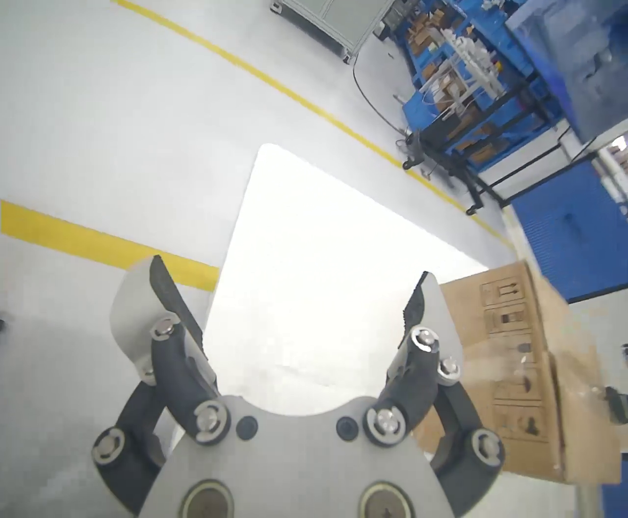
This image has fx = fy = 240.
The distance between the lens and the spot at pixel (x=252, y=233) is 28.9 cm.
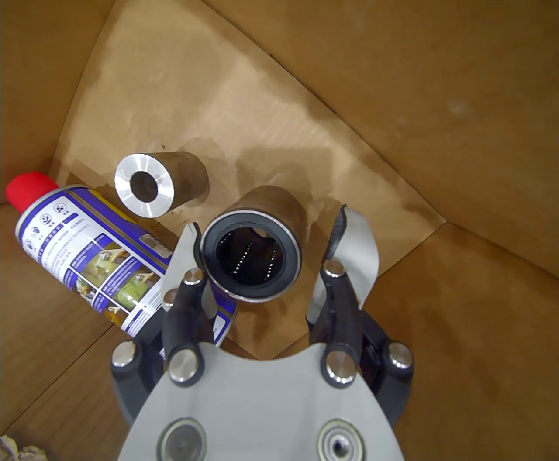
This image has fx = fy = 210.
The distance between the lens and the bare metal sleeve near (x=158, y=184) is 11.8 cm.
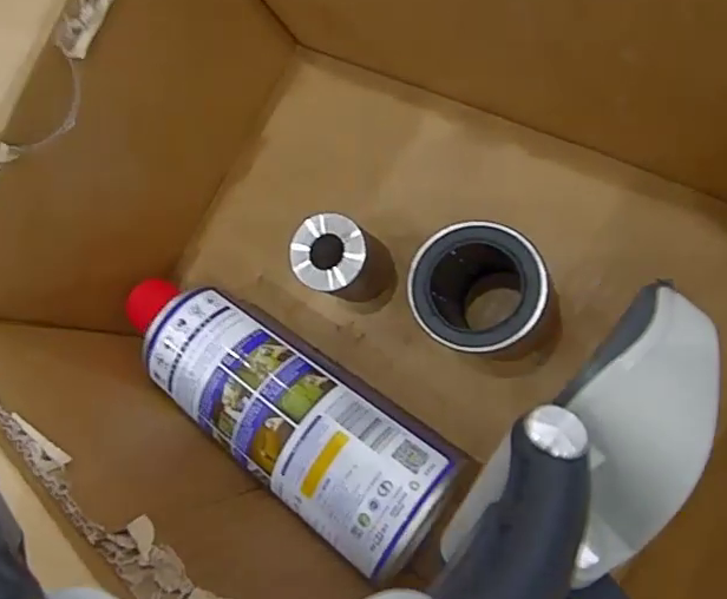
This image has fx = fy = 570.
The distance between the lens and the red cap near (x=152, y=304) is 30.4 cm.
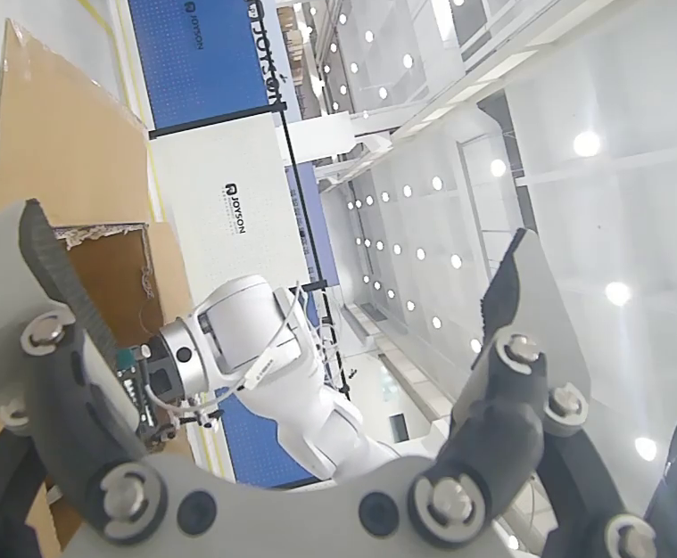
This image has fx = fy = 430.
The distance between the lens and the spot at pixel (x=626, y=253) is 470.4 cm.
